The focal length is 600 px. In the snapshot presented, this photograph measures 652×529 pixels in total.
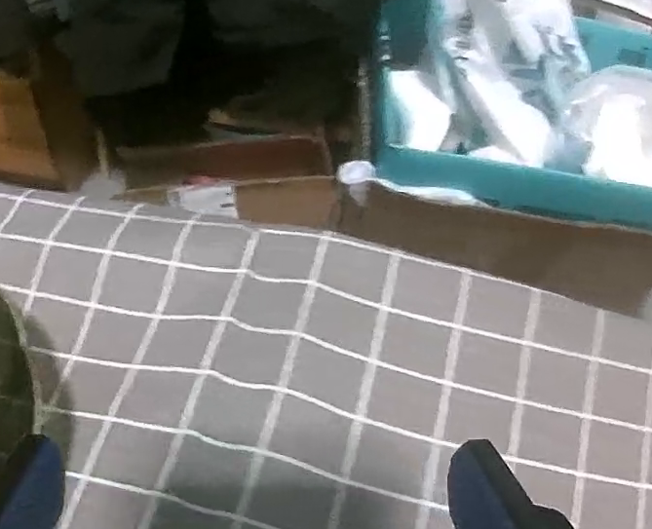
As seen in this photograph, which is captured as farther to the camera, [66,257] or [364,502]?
[66,257]

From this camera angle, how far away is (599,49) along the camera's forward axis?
616 mm

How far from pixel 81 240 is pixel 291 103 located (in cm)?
57.0

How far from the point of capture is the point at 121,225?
344mm

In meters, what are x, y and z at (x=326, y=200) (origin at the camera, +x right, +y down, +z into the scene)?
(0.002, -0.076, 0.708)

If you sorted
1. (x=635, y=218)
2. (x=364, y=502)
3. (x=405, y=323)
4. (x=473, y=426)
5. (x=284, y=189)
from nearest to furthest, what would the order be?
(x=364, y=502) < (x=473, y=426) < (x=405, y=323) < (x=635, y=218) < (x=284, y=189)

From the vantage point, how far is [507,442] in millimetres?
288

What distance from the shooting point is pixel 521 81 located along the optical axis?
498mm

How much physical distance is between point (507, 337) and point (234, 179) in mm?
504

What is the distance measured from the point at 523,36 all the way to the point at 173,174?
47.6 cm

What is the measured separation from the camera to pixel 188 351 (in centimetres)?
29.2

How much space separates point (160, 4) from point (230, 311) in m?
0.345

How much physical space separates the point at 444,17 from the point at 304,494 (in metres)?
0.396

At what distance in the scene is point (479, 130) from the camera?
515mm

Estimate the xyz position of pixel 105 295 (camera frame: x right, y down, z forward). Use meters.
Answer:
(-0.123, 0.017, 0.321)

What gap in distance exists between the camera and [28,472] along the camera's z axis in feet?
0.289

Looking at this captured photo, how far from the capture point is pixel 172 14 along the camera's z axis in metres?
0.521

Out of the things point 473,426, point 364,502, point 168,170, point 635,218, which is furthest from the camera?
point 168,170

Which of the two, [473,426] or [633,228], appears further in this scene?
[633,228]

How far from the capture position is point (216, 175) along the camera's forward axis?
0.752 metres

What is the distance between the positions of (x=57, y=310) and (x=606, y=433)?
0.314 meters

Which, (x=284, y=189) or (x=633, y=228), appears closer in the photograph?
(x=633, y=228)

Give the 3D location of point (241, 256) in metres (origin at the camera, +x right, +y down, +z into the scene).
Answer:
(-0.047, -0.004, 0.329)
